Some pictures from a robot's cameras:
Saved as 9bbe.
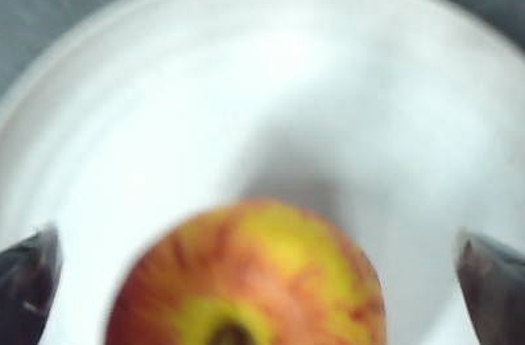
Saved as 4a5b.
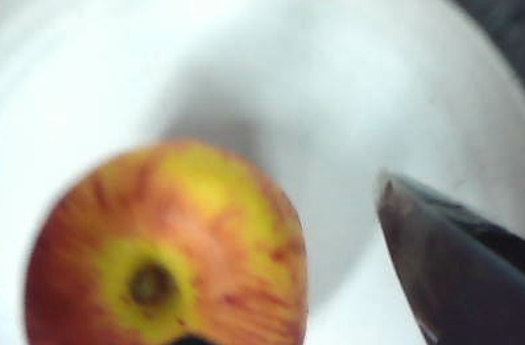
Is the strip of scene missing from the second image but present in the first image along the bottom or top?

Top

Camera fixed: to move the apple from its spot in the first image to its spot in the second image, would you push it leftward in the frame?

Yes

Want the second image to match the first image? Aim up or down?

Up

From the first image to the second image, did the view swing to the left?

No

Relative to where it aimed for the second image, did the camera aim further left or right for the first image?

Left

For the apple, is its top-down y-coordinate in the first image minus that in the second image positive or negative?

Positive

